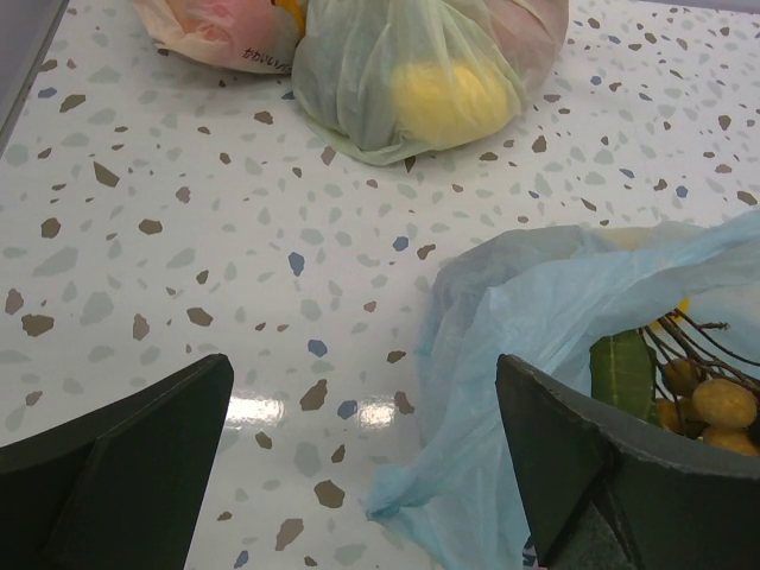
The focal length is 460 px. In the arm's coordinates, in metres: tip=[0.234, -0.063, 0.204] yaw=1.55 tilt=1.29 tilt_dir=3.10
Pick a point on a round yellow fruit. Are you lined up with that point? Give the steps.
Round yellow fruit: at (454, 97)
Going straight down, the gripper lands at: (346, 443)
Offset right in the picture ≈ 0.072 m
Offset up in the picture ≈ 0.245 m
Picture right, in the arm's axes = (cos(yaw), sin(yaw)) = (cos(1.55), sin(1.55)) = (0.021, 1.000)
Picture up, in the arm's axes = (-sin(yaw), cos(yaw)) = (-1.000, 0.021)
Move = offset right × picture right + offset up × picture up = 0.072 × (0.021, 1.000) + 0.245 × (-1.000, 0.021) = (-0.243, 0.077) m
Target = tip + move = (0.234, -0.063) + (-0.243, 0.077) = (-0.009, 0.014) m
Distance to move = √((-0.243)² + 0.077²) = 0.255 m
Lined up (within 0.02 m)? 0.255 ≥ 0.02, so no
